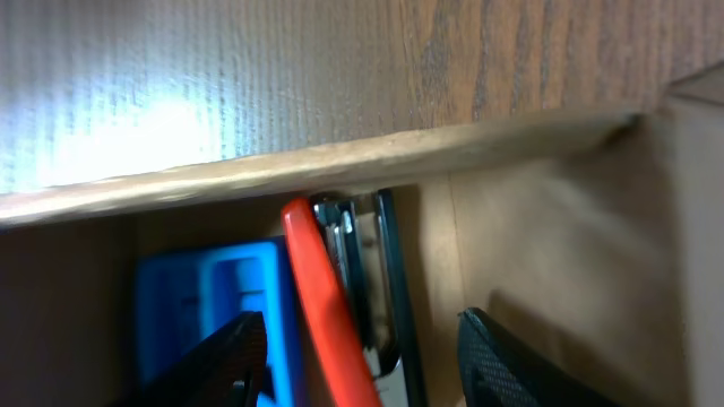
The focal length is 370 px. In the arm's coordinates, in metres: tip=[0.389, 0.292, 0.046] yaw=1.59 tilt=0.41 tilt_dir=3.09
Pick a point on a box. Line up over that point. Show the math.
Box: at (559, 202)
Where the gripper would land: (355, 292)
Error right in the picture ~ 0.085 m
Error up in the picture ~ 0.033 m
Picture right, in the arm's axes = (cos(yaw), sin(yaw)) = (cos(1.59), sin(1.59)) = (-0.019, 1.000)
Picture up, in the arm's axes = (-sin(yaw), cos(yaw)) = (-1.000, -0.019)
Move = error right * picture right + error up * picture up = 0.085 * (-0.019, 1.000) + 0.033 * (-1.000, -0.019) = (-0.035, 0.084) m
New position = tip + move = (0.389, 0.292) + (-0.035, 0.084) = (0.354, 0.376) m
Distance to move = sqrt((-0.035)**2 + 0.084**2) = 0.091 m
Lined up to begin with (within 0.02 m)? 0.091 >= 0.02, so no
